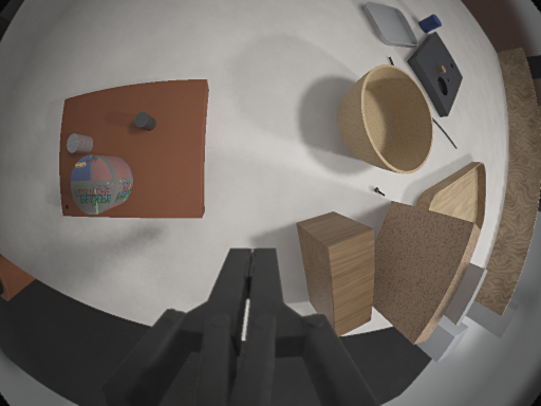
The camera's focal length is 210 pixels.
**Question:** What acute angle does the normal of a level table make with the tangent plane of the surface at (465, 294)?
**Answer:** about 16°

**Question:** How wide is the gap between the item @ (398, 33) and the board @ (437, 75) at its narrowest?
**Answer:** about 8mm

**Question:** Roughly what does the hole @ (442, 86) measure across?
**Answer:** about 37mm

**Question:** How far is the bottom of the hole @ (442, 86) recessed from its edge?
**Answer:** about 11mm

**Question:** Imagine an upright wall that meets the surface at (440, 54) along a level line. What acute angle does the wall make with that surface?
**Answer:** about 90°

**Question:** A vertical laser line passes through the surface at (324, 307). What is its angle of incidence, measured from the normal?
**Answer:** about 90°

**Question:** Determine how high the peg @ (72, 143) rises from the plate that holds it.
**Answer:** about 24mm

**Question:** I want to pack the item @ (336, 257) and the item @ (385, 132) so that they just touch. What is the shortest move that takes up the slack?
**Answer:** about 61mm

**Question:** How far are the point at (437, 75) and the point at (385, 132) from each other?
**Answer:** about 191mm

